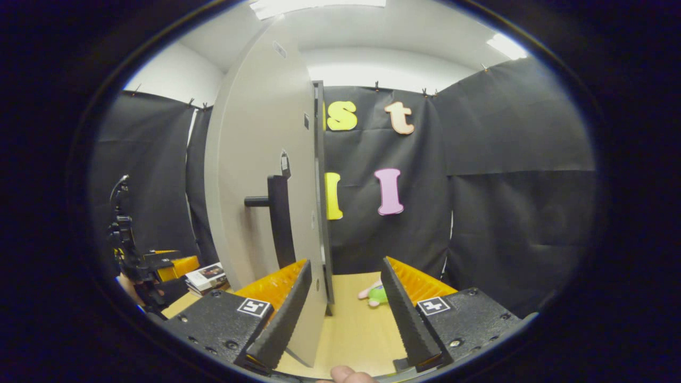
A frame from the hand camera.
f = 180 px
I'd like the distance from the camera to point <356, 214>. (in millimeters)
918 millimeters
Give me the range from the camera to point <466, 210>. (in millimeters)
774 millimeters
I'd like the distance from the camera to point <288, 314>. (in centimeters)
7.4 centimeters
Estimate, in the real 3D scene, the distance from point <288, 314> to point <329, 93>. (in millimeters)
1173 millimeters
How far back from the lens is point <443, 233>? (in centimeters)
90.9 centimeters
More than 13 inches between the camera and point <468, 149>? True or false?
true
